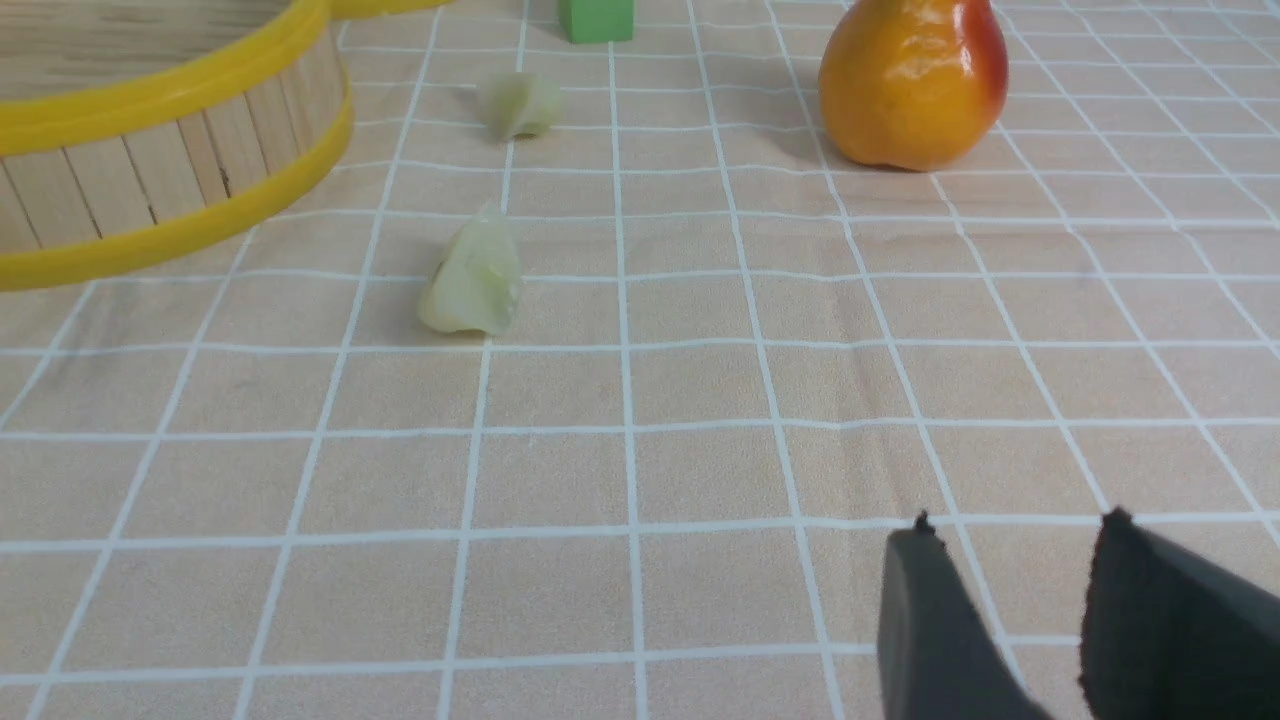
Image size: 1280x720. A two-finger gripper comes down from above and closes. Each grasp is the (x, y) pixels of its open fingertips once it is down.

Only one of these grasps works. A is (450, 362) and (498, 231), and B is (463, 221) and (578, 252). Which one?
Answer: A

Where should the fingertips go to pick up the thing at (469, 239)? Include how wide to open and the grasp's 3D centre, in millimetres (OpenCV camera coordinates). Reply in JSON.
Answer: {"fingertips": [[415, 364], [525, 230]], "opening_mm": 85, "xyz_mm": [-61, -29, 333]}

